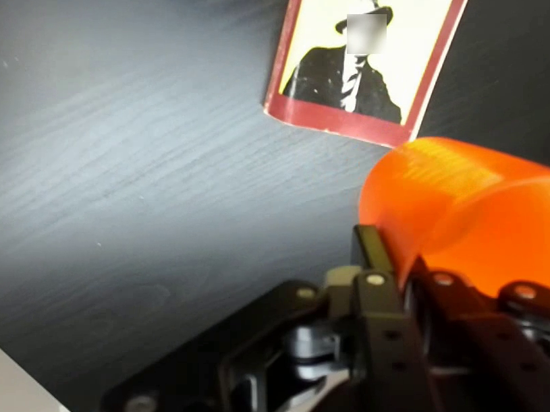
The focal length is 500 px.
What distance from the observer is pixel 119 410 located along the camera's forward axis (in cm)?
8.3

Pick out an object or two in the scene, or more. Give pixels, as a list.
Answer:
- orange cup (453, 172)

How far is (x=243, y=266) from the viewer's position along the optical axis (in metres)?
0.390

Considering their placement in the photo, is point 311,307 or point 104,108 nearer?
point 311,307

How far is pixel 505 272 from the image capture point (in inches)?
7.22

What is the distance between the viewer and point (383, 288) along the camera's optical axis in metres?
0.122

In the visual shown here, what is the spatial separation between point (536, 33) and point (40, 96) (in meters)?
0.326

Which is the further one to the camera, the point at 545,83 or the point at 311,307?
the point at 545,83

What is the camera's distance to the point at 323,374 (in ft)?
0.411

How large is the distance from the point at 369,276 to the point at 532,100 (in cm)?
29.1

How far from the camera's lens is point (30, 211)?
35.0cm

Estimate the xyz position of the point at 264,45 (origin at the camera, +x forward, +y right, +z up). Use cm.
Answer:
(31.6, -0.7, 10.2)

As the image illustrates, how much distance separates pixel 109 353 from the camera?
16.27 inches

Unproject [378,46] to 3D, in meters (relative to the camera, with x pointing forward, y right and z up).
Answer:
(0.305, 0.064, 0.099)

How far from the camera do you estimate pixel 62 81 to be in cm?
31.3

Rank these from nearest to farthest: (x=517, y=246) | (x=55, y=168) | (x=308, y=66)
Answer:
1. (x=517, y=246)
2. (x=308, y=66)
3. (x=55, y=168)

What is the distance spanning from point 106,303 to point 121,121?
14.9cm

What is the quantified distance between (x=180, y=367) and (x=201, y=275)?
0.977 ft
